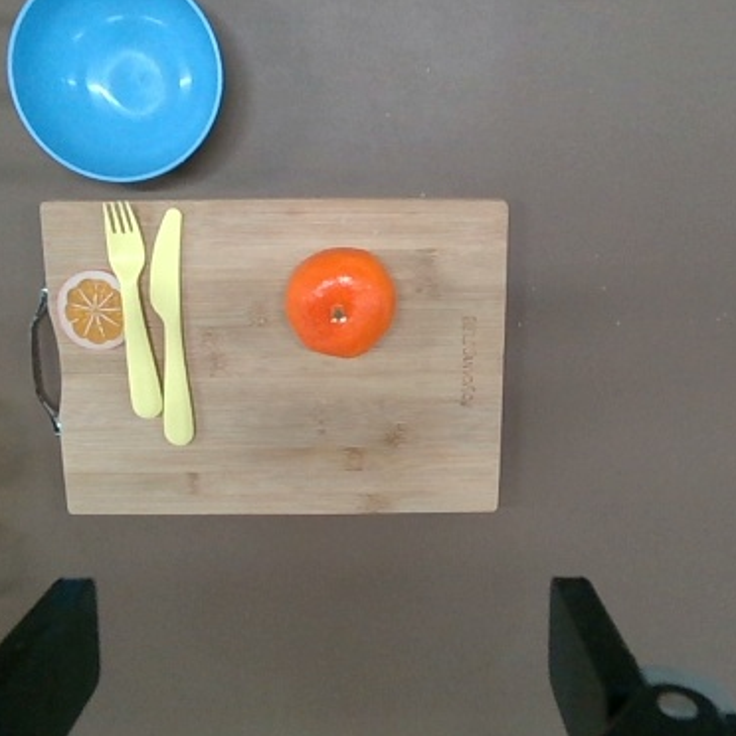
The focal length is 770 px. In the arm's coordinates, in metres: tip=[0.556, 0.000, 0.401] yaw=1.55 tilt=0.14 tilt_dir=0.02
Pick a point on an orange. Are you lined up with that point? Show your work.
Orange: pixel (339, 297)
Where the gripper would land: (355, 281)
Gap right in the image ~ -0.010 m
Gap up in the image ~ -0.009 m
Image right, in the arm's axes = (cos(yaw), sin(yaw)) = (cos(1.55), sin(1.55)) = (0.021, 1.000)
Image up, in the arm's axes = (-sin(yaw), cos(yaw)) = (-1.000, 0.021)
Move = gap right * image right + gap up * image up = -0.010 * (0.021, 1.000) + (-0.009) * (-1.000, 0.021) = (0.009, -0.010) m
Target = tip + move = (0.556, 0.000) + (0.009, -0.010) = (0.565, -0.010) m
Length of the move = sqrt(0.009**2 + (-0.010)**2) = 0.013 m
Lined up (within 0.02 m)? 0.013 < 0.02, so yes
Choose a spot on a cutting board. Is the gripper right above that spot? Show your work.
Cutting board: pixel (382, 430)
Where the gripper would land: (355, 281)
Gap right in the image ~ 0.018 m
Gap up in the image ~ -0.123 m
Image right, in the arm's axes = (cos(yaw), sin(yaw)) = (cos(1.55), sin(1.55)) = (0.021, 1.000)
Image up, in the arm's axes = (-sin(yaw), cos(yaw)) = (-1.000, 0.021)
Move = gap right * image right + gap up * image up = 0.018 * (0.021, 1.000) + (-0.123) * (-1.000, 0.021) = (0.123, 0.015) m
Target = tip + move = (0.556, 0.000) + (0.123, 0.015) = (0.679, 0.015) m
Length of the move = sqrt(0.123**2 + 0.015**2) = 0.124 m
Lined up (within 0.02 m)? 0.124 >= 0.02, so no
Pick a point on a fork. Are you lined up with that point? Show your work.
Fork: pixel (123, 236)
Where the gripper would land: (355, 281)
Gap right in the image ~ -0.162 m
Gap up in the image ~ 0.026 m
Image right, in the arm's axes = (cos(yaw), sin(yaw)) = (cos(1.55), sin(1.55)) = (0.021, 1.000)
Image up, in the arm's axes = (-sin(yaw), cos(yaw)) = (-1.000, 0.021)
Move = gap right * image right + gap up * image up = -0.162 * (0.021, 1.000) + 0.026 * (-1.000, 0.021) = (-0.029, -0.161) m
Target = tip + move = (0.556, 0.000) + (-0.029, -0.161) = (0.527, -0.161) m
Length of the move = sqrt((-0.029)**2 + (-0.161)**2) = 0.164 m
Lined up (within 0.02 m)? 0.164 >= 0.02, so no
